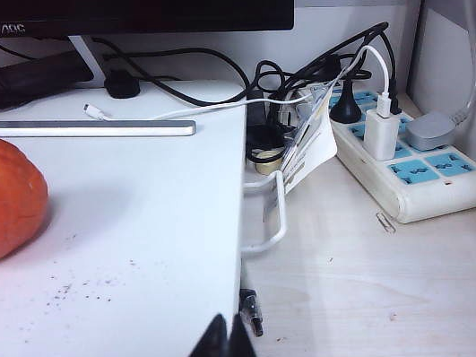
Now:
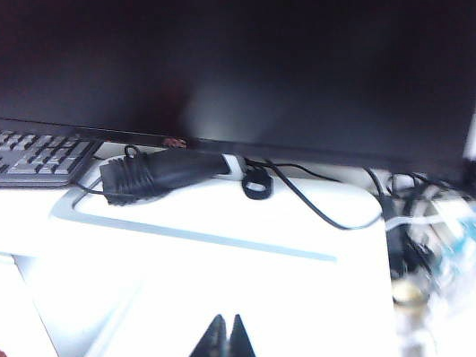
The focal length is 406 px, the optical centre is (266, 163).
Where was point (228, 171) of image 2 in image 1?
[90, 75]
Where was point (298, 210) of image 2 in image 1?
[164, 101]
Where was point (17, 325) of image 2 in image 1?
out of view
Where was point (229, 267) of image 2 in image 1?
[86, 144]
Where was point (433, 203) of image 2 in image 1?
[298, 91]
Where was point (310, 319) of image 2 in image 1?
[163, 166]
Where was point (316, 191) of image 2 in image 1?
[185, 87]
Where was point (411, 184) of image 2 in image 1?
[280, 81]
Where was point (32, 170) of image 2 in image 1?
out of view
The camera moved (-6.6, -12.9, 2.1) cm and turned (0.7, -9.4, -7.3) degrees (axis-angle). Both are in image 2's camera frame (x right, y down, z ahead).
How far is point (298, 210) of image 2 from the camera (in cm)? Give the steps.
Match in image 1: (164, 101)
Lens distortion: small
With the camera's turn undone = (164, 101) rotated by (-0.7, 9.4, 7.3) degrees = (241, 100)
Parallax in y = 100 - 210 = -110 px
Pixels from centre = 100 - 163 = -63 px
Depth = (focal length * move down - pixels from centre * move ahead) / parallax = (406 * (-12.9) - (-63) * 2.1) / (-110) = (-5237.4 - (-132.3)) / (-110) = -5105.1 / (-110) = 46.4 cm
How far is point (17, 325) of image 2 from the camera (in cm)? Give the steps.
Match in image 1: out of view, so can't triangulate
Estimated depth ≈ 32.8 cm
